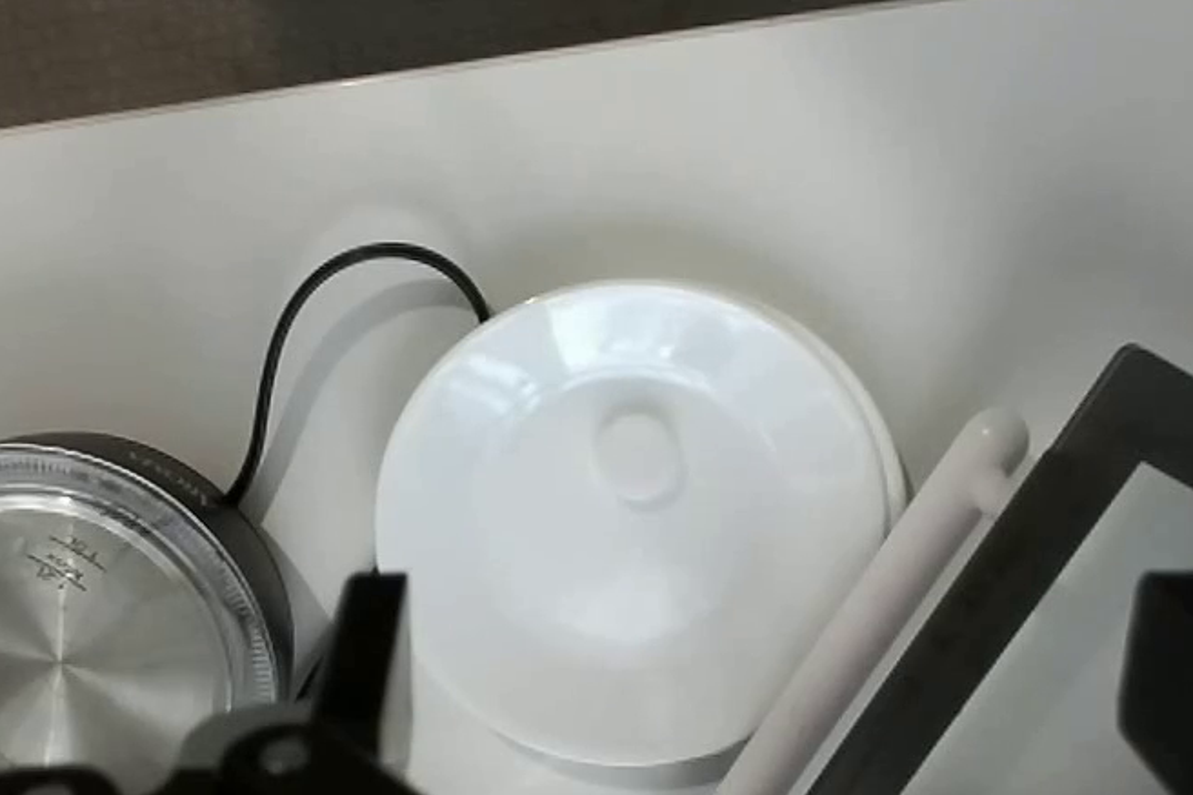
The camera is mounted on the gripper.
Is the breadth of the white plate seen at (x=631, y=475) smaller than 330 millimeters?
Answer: yes
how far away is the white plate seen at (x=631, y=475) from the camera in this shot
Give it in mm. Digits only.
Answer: 455
